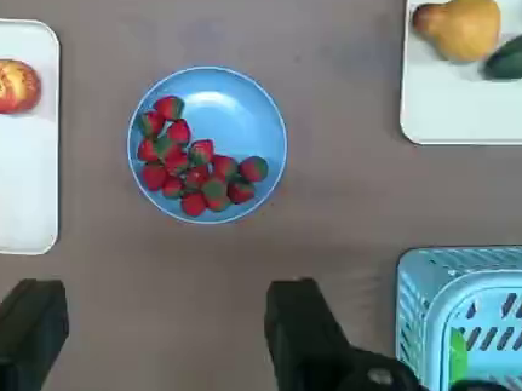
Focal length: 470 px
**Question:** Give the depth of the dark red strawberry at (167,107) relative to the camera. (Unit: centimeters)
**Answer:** ~57.5 cm.

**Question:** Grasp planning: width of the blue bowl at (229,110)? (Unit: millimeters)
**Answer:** ~199 mm.

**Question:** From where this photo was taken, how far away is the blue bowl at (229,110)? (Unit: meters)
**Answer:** ~0.598 m.

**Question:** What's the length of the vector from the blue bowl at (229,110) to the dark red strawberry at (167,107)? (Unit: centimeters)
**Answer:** ~8.1 cm.

